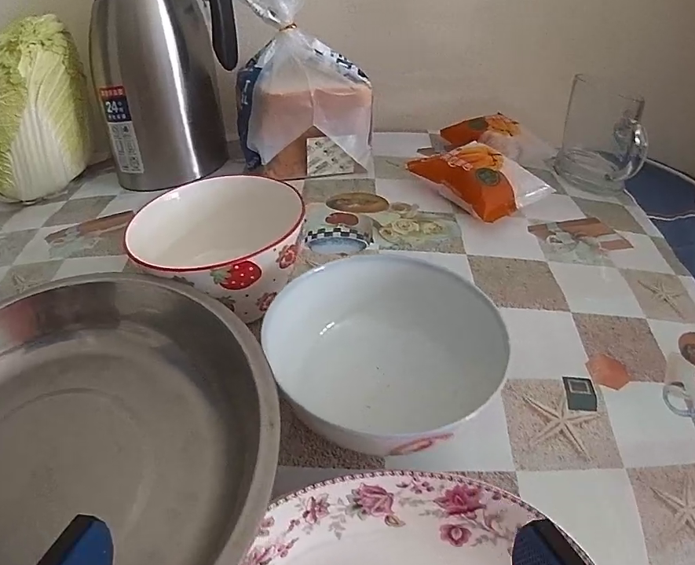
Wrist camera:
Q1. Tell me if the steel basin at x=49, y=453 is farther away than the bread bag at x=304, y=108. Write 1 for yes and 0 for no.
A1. 0

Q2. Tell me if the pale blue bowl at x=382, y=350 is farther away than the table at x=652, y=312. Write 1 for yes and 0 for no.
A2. 0

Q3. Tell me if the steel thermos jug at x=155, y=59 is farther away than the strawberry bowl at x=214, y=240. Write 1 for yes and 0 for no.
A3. 1

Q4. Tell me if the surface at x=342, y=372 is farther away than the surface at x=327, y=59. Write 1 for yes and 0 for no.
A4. 0

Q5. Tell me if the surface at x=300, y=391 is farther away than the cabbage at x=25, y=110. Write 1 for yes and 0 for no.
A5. 0

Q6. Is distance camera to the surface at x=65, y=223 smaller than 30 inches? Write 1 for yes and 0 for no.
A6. 1

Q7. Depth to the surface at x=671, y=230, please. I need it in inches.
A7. ~17 inches.

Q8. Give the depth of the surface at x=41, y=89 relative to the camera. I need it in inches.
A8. ~16 inches.

